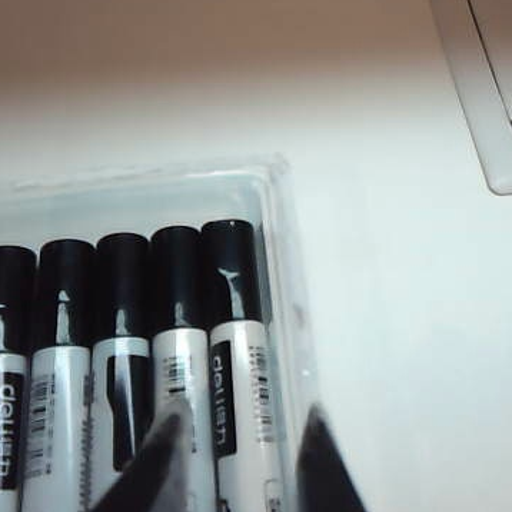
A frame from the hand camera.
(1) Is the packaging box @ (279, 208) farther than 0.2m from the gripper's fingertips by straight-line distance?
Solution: no
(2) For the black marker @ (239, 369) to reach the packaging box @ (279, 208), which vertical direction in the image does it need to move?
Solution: up
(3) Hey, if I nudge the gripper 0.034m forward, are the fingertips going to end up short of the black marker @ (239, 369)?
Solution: yes
